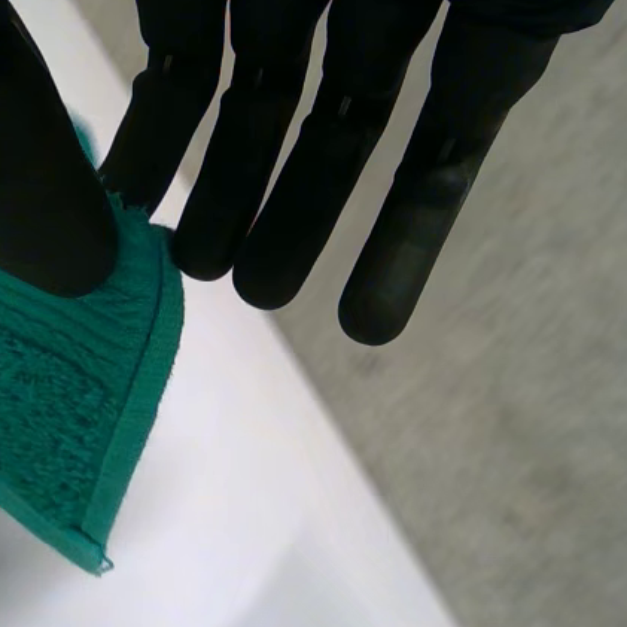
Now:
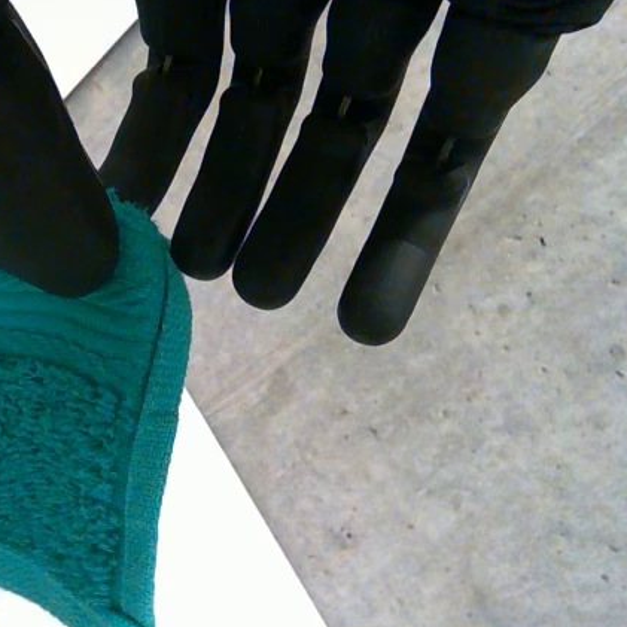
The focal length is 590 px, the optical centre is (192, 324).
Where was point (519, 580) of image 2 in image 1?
[548, 398]
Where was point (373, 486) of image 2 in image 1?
hidden
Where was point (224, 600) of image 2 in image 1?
[250, 415]
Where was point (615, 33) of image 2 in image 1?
out of view
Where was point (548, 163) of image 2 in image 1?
out of view
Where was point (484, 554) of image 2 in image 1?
[515, 375]
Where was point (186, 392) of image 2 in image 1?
hidden
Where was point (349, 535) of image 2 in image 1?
[374, 360]
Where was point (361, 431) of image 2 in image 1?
hidden
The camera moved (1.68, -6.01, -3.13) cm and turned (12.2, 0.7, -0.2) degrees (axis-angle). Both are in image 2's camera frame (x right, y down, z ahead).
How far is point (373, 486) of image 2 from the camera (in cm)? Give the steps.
Same point in image 1: hidden, so can't triangulate
Depth by eye ~ 64.3 cm
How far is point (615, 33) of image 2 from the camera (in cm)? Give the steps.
Same point in image 1: out of view, so can't triangulate
Depth by eye ~ 59.5 cm
